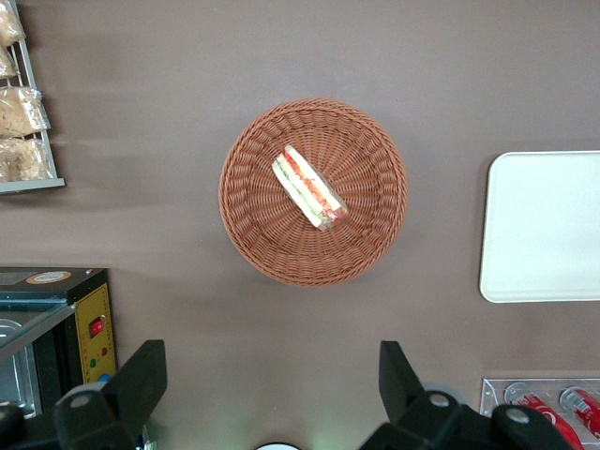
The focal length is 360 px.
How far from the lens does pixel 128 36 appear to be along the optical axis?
0.573 meters

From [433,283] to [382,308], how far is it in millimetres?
103

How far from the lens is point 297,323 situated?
67.1cm

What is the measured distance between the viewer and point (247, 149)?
567 millimetres

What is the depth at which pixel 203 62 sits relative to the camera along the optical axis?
0.580m

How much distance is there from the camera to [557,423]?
2.158ft

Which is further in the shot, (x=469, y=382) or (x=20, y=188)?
(x=469, y=382)

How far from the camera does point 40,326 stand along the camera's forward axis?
1.577 feet

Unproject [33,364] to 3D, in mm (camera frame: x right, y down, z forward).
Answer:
(-396, 198, 532)

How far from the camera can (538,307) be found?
0.664m

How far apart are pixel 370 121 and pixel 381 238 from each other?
18.4 centimetres

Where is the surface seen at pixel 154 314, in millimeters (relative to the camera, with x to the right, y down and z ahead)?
(-273, 156, 667)

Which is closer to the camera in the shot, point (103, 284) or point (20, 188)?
point (20, 188)

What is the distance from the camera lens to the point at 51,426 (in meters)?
0.100

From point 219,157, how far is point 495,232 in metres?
0.493

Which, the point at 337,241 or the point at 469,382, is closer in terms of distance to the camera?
the point at 337,241

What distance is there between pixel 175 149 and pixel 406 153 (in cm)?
38.6

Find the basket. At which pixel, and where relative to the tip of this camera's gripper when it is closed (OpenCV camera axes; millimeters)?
[253, 225], offset (-70, -60, 450)
